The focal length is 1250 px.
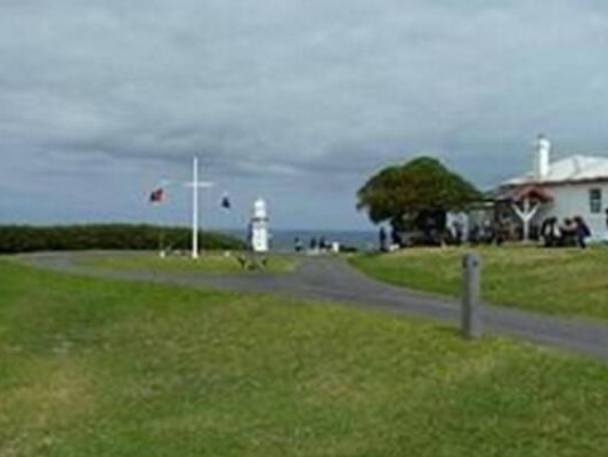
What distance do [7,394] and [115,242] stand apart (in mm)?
46235

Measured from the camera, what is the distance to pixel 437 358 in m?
13.4

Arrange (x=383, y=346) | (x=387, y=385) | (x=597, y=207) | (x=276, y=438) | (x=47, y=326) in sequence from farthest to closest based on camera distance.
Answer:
(x=597, y=207) → (x=47, y=326) → (x=383, y=346) → (x=387, y=385) → (x=276, y=438)

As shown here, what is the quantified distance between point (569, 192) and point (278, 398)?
45.0 metres

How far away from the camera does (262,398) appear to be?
1215 centimetres

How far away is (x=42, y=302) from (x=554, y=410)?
15603 millimetres

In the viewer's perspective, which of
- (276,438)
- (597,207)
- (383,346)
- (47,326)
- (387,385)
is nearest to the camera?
(276,438)

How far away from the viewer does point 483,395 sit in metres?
11.2

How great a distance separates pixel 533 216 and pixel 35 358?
4305 centimetres

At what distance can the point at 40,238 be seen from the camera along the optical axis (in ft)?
190

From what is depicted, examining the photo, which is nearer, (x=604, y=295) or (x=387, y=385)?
(x=387, y=385)

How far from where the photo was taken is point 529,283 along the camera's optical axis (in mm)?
24284

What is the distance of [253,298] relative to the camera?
71.6ft

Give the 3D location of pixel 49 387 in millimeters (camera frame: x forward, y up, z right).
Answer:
(13642, -1726, -2759)

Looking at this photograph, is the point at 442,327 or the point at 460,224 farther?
the point at 460,224

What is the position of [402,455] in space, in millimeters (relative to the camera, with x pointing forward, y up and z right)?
(9288, -1679, 727)

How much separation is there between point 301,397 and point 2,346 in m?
6.80

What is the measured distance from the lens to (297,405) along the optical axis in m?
11.6

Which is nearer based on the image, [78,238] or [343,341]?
[343,341]

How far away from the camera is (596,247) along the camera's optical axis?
1577 inches

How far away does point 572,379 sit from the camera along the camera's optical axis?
1147 cm

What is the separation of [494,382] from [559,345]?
95.6 inches

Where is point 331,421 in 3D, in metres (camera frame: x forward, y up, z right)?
(10.72, -1.64, 0.23)
